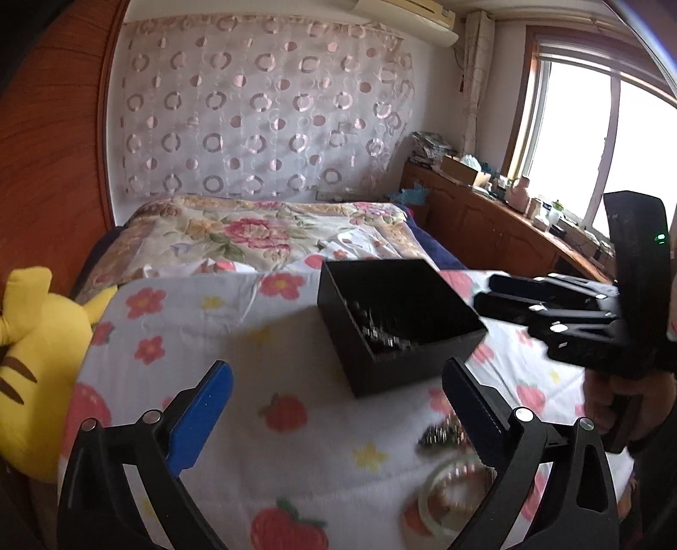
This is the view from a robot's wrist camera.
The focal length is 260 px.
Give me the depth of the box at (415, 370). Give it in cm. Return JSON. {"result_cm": 20.1}
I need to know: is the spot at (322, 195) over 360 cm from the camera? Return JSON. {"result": false}
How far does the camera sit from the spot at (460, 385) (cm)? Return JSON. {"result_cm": 8.6}
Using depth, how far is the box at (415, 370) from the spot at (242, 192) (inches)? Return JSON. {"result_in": 77.2}
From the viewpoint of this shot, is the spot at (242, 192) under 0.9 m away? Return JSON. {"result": false}
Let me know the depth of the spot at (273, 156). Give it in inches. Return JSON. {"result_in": 67.6}
